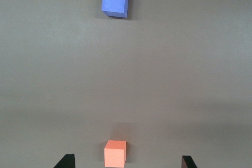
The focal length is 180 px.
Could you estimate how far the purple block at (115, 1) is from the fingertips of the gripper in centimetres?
42.6 cm.
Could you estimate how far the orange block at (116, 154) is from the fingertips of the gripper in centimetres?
41.5 cm.
